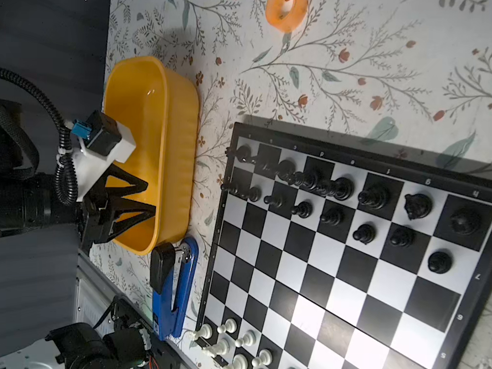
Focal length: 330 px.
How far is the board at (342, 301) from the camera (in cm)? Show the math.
Real size: about 27.5 cm
Endpoints: (212, 243), (460, 354)
Size in the image = sqrt((460 - 212)^2 + (354 - 243)^2) = 272 px
Depth = focal length * real size / size in the image = 330 * 27.5 / 272 = 33.4 cm
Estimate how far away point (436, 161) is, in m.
0.26
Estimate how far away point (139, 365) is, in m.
0.56
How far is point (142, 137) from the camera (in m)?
0.54
